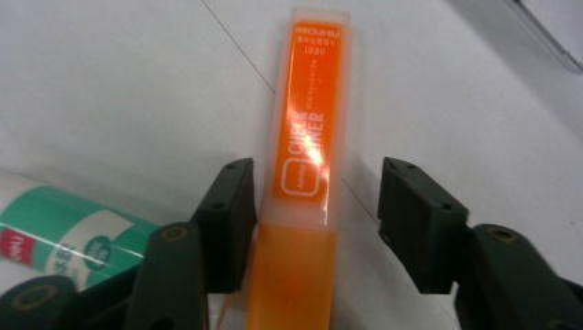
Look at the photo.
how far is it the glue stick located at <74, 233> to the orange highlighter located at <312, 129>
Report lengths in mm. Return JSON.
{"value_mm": 79}
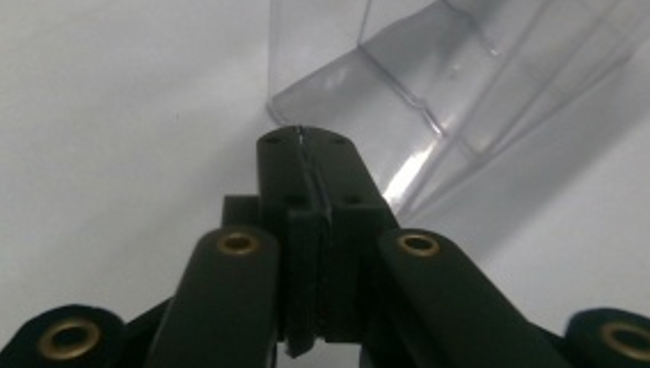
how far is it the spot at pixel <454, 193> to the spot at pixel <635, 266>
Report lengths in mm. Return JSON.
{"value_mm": 54}
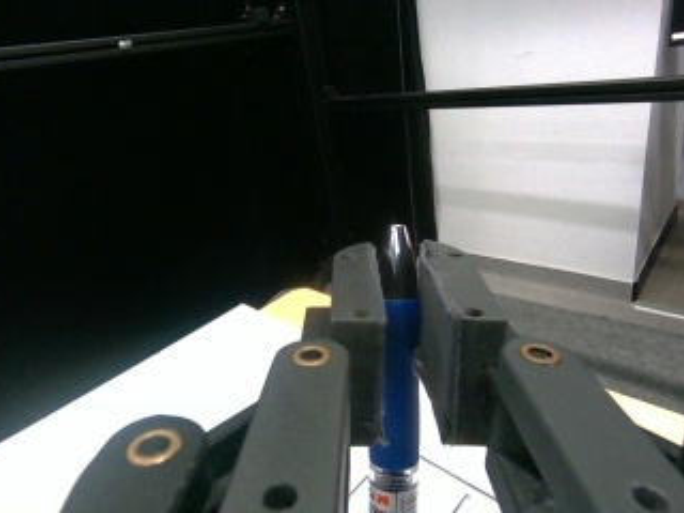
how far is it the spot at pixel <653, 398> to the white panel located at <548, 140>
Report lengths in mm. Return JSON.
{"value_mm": 831}
